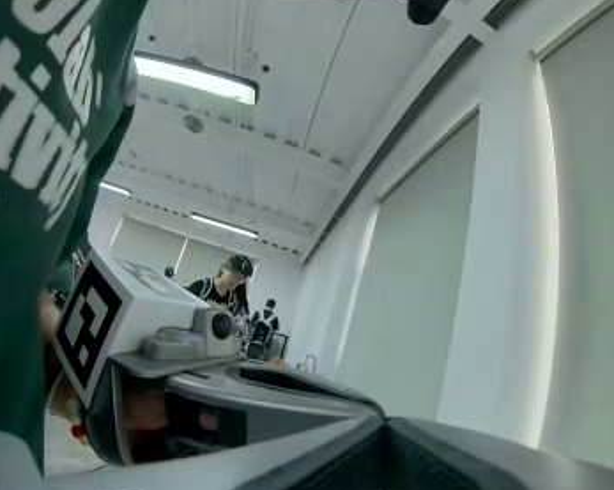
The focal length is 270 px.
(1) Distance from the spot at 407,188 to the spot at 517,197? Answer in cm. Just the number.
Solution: 113.0
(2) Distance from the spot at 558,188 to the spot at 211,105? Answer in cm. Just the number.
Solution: 271.8
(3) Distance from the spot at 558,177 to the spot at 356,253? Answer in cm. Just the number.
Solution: 155.9
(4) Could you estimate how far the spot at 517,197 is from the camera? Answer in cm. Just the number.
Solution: 57.1
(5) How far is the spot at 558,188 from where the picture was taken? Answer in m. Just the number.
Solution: 0.564
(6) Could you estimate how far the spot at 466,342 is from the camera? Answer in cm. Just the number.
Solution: 58.6
